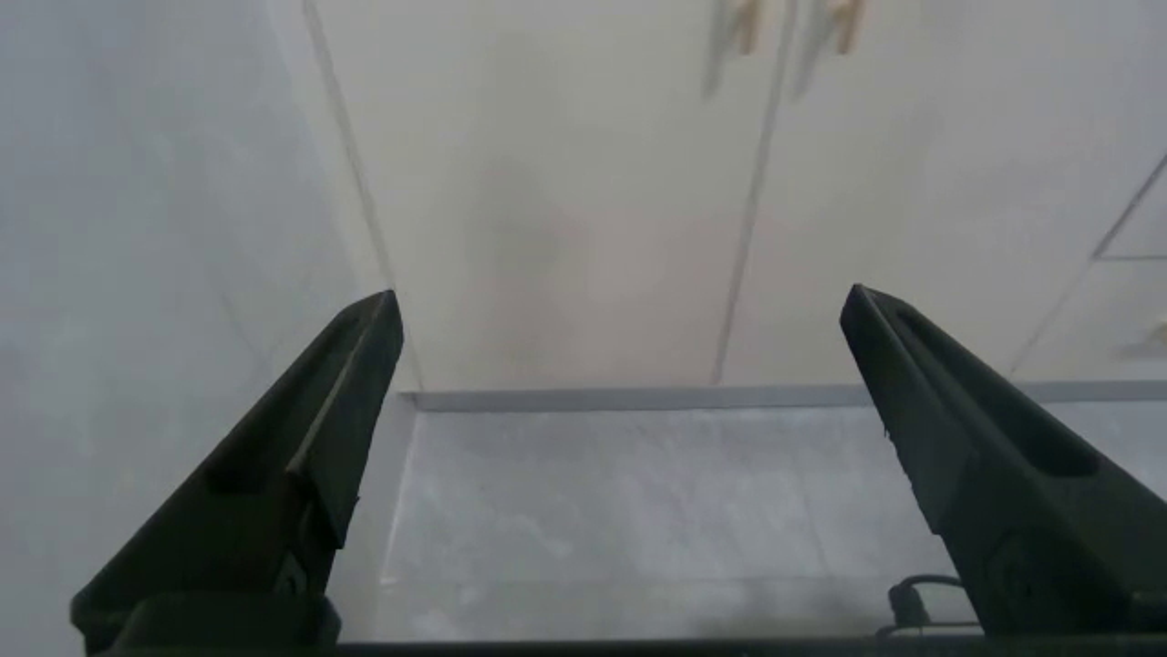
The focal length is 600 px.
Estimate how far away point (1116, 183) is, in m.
0.61
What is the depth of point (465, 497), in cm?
81.7
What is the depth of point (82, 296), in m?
0.31
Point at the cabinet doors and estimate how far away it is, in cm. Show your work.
Position in the image: (602, 183)
Edge pixels: (374, 195), (750, 195)
Apparent span = 750 - 374 = 376 px
Actual span ≈ 37.9 cm
Depth = focal length × actual span / apparent span = 600 × 37.9 / 376 = 60.5 cm
